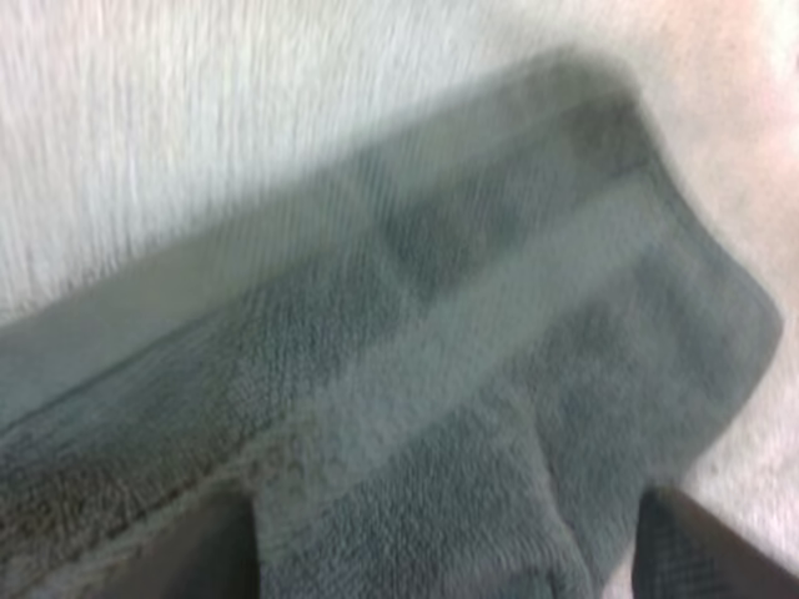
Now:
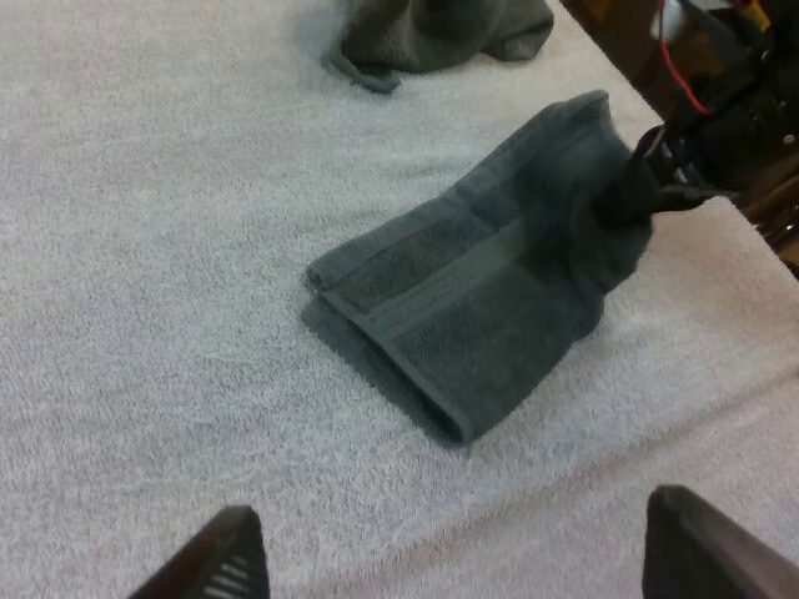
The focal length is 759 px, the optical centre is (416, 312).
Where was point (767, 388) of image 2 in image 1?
out of view
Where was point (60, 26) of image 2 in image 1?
out of view
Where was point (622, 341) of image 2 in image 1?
out of view
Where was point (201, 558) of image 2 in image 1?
on the gripper
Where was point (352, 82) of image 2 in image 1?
out of view
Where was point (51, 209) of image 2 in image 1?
out of view
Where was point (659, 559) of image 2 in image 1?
on the gripper
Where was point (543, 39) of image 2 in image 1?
out of view
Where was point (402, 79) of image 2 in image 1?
out of view
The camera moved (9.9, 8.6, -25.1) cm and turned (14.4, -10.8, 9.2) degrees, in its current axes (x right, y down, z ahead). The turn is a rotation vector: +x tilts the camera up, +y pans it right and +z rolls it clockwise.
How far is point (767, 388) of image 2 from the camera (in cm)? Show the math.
In image 1: out of view, so can't triangulate
Estimated depth ≈ 46.3 cm
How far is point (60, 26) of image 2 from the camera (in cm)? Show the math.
In image 1: out of view, so can't triangulate
Estimated depth ≈ 38.7 cm
